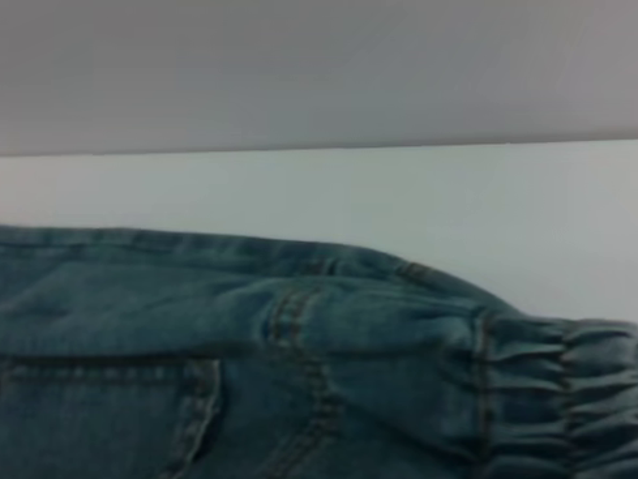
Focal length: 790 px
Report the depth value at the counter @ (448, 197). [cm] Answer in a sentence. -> The distance from the camera to the counter @ (448, 197) comes out to 32.5cm.
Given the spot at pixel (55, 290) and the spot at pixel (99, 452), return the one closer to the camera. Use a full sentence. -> For the spot at pixel (55, 290) versus the spot at pixel (99, 452), closer to the camera is the spot at pixel (99, 452).
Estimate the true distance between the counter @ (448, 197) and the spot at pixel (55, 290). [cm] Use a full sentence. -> As the crow flies, the counter @ (448, 197) to the spot at pixel (55, 290) is 17.1cm.
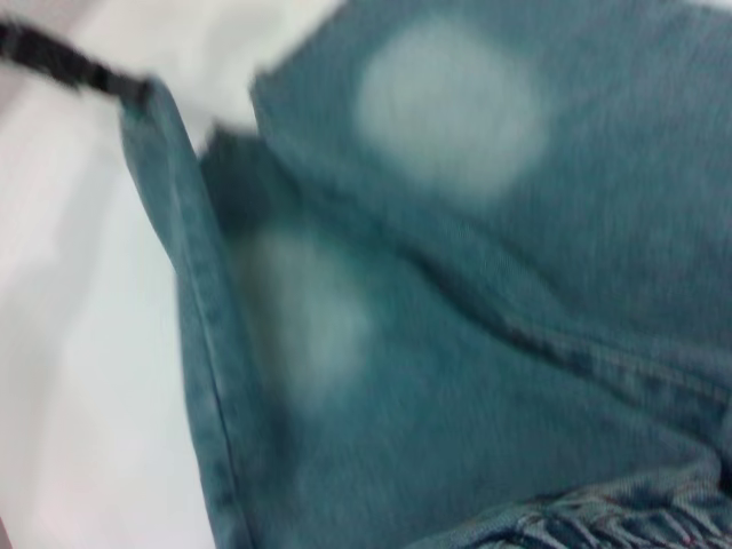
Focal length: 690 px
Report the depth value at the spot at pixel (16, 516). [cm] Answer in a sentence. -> The distance from the camera to the spot at pixel (16, 516) comes out to 43.6cm.
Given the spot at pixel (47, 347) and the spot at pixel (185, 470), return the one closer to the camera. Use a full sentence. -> For the spot at pixel (47, 347) versus the spot at pixel (185, 470), closer to the camera is the spot at pixel (185, 470).
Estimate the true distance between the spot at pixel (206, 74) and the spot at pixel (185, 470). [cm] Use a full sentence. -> As the crow flies, the spot at pixel (206, 74) to the spot at pixel (185, 470) is 32.1cm.
